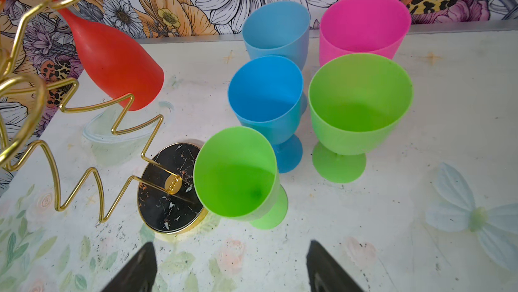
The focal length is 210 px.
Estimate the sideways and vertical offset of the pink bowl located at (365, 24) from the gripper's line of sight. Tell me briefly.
Adjust 16.8 cm to the right and 8.2 cm up.
